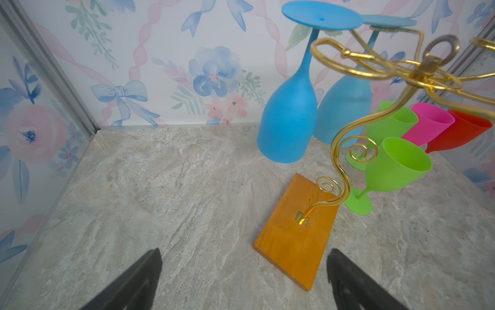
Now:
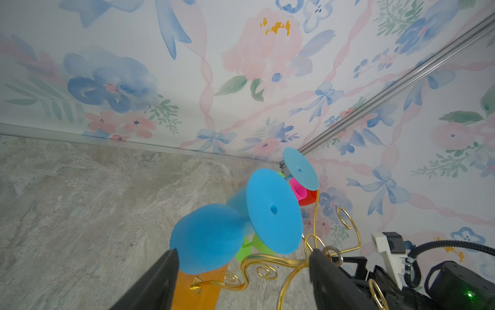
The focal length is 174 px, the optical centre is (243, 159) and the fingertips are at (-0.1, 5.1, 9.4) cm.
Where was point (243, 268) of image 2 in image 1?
[332, 158]
